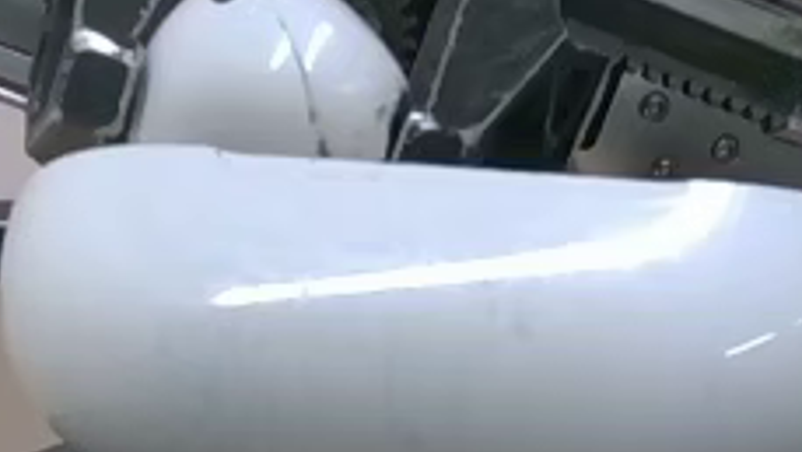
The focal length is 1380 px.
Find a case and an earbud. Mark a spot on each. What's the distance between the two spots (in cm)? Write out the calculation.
Case: pixel (471, 411), depth ≈ 8.1 cm
Earbud: pixel (264, 57), depth ≈ 13.0 cm
Difference in the image plane ≈ 3.6 cm
Depth difference = 13.0 - 8.1 = 4.9 cm
Total distance = √(difference in the image plane² + depth difference²) = √(3.6² + 4.9²) = 6.1 cm
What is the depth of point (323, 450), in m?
0.083
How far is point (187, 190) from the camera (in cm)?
8.3
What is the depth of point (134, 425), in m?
0.084
